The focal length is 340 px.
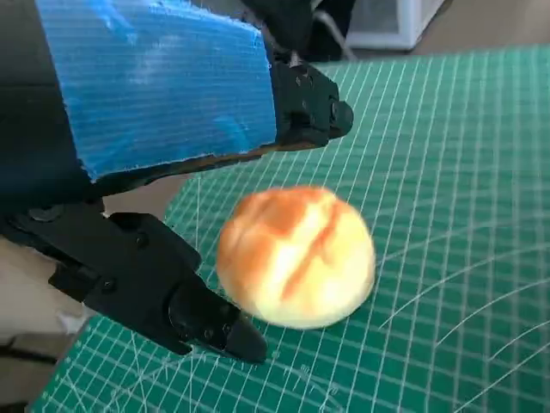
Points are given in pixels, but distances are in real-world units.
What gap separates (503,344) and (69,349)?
0.235m

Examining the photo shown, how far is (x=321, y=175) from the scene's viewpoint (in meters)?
0.236

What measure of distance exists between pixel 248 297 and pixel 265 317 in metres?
0.012

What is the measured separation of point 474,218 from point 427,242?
0.095 feet

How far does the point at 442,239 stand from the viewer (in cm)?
17.8

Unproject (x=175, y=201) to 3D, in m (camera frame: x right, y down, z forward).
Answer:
(-0.077, -0.005, 0.265)

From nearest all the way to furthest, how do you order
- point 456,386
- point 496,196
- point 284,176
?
point 456,386, point 496,196, point 284,176

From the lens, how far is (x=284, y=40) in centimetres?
86.3

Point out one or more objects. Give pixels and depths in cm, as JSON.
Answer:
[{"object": "round golden bun", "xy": [296, 256], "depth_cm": 14.6}]

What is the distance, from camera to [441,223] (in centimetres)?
18.4

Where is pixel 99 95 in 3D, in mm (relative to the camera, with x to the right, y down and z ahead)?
(-29, -19, 55)

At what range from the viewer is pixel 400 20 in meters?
1.299

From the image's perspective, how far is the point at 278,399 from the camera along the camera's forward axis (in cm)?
15.4

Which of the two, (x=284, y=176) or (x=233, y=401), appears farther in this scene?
(x=284, y=176)

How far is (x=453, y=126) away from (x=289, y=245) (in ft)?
0.510

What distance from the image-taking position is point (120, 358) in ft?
0.630

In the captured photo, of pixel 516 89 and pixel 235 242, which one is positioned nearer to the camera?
pixel 235 242

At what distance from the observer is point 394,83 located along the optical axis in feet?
0.900
